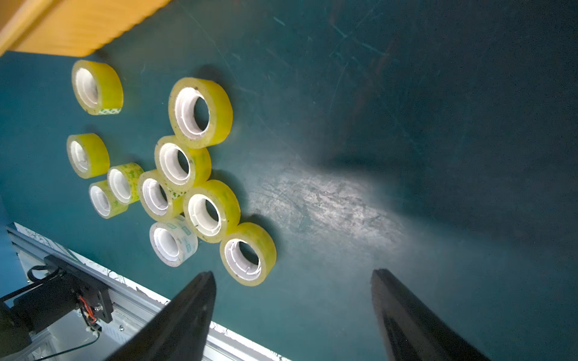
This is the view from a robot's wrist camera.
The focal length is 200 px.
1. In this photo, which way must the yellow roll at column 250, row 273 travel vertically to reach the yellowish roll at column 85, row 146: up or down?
up
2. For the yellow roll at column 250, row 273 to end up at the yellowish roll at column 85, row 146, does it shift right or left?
left
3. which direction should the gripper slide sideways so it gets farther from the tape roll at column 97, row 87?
right
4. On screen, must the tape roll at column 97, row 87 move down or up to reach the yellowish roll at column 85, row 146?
down
